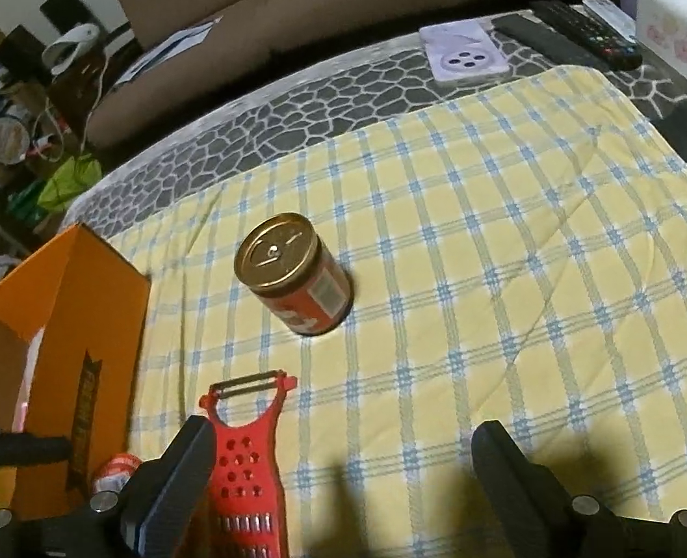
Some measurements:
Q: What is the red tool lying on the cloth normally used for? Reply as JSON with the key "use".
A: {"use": "peeling and grating fruit or vegetables"}
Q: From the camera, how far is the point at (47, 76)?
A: 123.2 cm.
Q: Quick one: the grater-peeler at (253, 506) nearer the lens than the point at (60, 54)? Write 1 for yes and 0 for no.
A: 1
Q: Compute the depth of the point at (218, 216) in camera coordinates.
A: 34.6 cm.
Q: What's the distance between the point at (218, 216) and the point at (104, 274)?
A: 11.5 cm.
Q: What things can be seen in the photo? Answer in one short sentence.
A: A can, a red peeler with grating holes, an orange box, a checked cloth, a phone, remote controls and a brown sofa are in view, along with the gripper's black fingers.
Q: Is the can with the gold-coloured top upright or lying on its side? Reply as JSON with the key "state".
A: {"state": "upright"}
